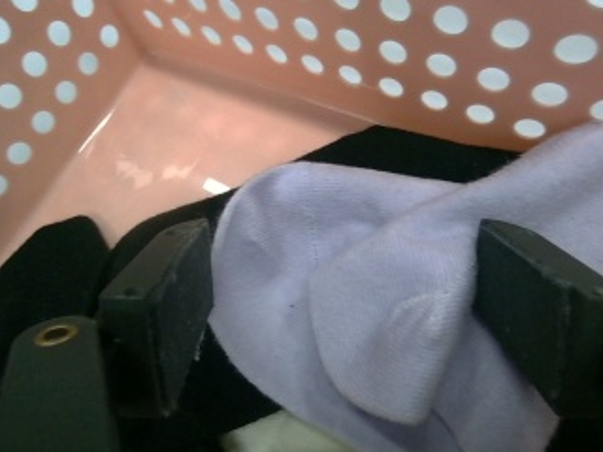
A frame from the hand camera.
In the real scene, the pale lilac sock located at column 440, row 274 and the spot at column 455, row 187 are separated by 26 millimetres, point to point.
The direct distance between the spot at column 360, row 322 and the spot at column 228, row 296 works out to 36 millimetres.
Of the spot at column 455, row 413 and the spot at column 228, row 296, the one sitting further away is the spot at column 228, row 296.
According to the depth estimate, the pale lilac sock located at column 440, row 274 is 91 millimetres from the camera.
